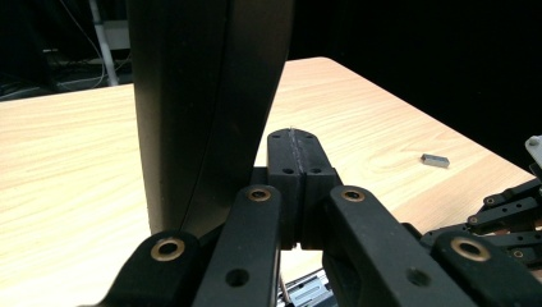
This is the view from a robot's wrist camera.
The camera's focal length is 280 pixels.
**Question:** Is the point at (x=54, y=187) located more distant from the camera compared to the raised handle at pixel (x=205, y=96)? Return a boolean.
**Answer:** True

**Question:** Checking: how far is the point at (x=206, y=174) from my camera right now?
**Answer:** 8.2 centimetres

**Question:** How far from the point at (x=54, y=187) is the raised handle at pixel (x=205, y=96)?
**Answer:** 31.9 centimetres

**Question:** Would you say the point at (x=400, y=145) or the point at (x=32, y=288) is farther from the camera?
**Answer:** The point at (x=400, y=145)

